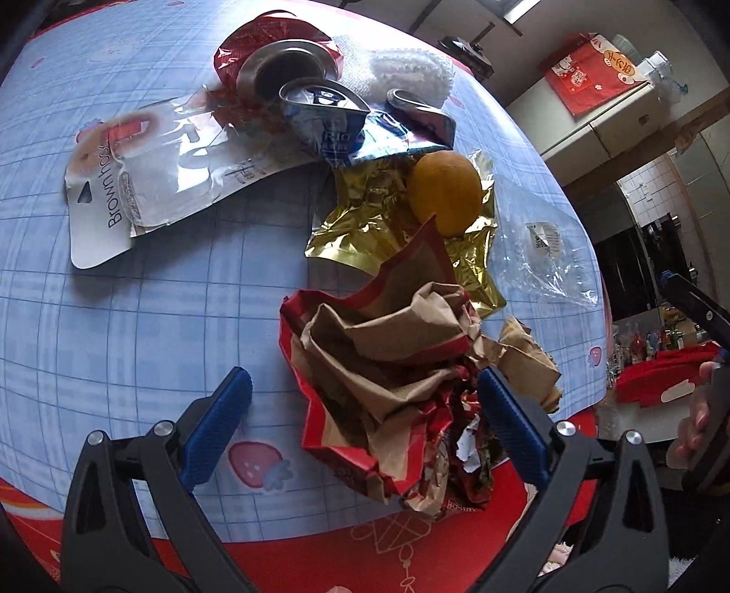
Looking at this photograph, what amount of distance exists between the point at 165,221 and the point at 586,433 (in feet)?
1.456

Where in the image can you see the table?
(113, 319)

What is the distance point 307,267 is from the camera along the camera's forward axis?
0.144 metres

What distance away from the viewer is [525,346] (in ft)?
0.422

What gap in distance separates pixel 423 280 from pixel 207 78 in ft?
0.733

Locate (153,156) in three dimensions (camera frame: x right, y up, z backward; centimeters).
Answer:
(-11.6, 7.5, -10.8)

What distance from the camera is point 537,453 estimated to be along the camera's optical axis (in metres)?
0.059

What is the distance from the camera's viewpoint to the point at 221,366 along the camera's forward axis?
0.364ft

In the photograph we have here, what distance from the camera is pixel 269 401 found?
0.381ft

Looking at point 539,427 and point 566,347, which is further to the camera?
point 566,347

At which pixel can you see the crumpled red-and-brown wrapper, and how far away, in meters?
(388, 364), 0.099 meters

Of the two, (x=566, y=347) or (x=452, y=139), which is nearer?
(x=452, y=139)

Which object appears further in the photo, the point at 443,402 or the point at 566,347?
the point at 566,347

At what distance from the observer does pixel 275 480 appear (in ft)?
0.343

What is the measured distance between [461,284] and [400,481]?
12.5cm

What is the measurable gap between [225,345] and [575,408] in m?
0.338

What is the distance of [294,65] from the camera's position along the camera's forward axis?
125mm

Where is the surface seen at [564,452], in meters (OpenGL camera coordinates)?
(0.053, -0.042, -0.051)

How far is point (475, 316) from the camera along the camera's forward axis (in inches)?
5.34
